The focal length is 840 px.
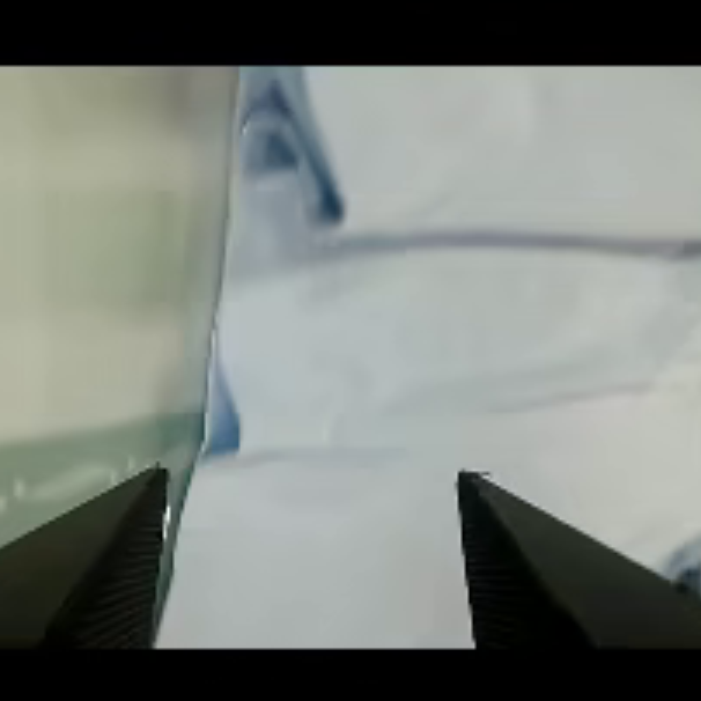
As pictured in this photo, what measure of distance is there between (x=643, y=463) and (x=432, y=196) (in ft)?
0.903

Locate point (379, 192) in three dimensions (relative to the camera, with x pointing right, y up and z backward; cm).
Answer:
(1.0, 5.5, -29.3)

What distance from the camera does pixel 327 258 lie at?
28.7 centimetres

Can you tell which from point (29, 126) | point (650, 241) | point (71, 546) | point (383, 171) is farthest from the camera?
point (650, 241)

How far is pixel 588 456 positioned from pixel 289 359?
0.233 m

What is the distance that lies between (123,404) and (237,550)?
84mm

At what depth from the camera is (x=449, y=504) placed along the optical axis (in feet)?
1.280

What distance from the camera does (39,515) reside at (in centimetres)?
24.7

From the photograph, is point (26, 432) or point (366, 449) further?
point (366, 449)

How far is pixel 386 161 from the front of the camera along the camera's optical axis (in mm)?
290

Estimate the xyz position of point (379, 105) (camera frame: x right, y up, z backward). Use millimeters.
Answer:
(10, 82, -281)

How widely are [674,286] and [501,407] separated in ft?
0.442

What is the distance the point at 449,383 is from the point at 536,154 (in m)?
0.100

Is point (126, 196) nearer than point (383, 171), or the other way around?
point (126, 196)

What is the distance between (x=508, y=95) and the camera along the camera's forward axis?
12.56 inches

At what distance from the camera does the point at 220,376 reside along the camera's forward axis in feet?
0.900

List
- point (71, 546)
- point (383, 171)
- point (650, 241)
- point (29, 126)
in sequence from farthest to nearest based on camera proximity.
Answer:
point (650, 241), point (383, 171), point (29, 126), point (71, 546)

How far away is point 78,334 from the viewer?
236mm

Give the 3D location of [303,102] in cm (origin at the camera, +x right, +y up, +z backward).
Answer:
(-1.5, 7.7, -26.1)

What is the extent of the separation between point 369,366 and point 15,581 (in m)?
0.246

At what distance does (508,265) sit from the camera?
353mm

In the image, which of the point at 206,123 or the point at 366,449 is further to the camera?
the point at 366,449

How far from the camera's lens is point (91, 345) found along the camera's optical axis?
24.0cm
